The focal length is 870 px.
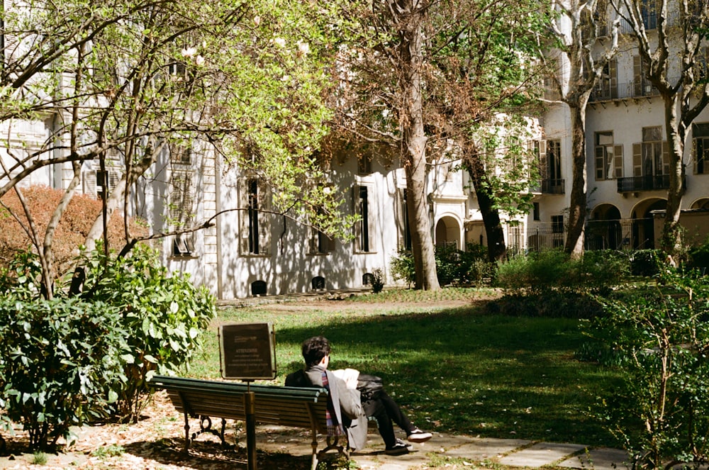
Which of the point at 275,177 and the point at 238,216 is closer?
the point at 275,177

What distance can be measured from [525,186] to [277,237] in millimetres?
9113

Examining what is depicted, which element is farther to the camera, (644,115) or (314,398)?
(644,115)

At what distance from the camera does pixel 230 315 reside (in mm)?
21672

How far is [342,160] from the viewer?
34.6 metres

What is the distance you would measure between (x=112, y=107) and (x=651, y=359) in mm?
6215

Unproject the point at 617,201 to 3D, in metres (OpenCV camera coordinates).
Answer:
(14.58, -1.85, 48.12)

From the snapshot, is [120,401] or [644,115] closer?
[120,401]

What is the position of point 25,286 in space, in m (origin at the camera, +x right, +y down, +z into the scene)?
(-3.47, 0.54, 9.15)

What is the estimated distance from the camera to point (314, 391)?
6.66 meters

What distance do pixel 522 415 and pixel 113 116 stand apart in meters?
6.49

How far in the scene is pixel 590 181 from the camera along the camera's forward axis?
49.3 m

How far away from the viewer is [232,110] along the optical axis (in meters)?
10.9

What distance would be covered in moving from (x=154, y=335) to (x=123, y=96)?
10.9 ft

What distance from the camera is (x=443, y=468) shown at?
693 cm

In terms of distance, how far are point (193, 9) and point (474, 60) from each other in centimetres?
1889

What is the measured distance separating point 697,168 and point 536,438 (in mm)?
40536

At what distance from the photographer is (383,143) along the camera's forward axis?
2686 centimetres

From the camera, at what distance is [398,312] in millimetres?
21375

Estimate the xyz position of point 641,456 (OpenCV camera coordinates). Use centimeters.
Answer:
(178, 137, 536)

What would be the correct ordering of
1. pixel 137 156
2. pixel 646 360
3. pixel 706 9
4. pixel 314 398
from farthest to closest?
pixel 706 9 → pixel 137 156 → pixel 314 398 → pixel 646 360

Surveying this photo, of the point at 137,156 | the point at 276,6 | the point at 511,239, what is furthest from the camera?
the point at 511,239

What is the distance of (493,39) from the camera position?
28.2m
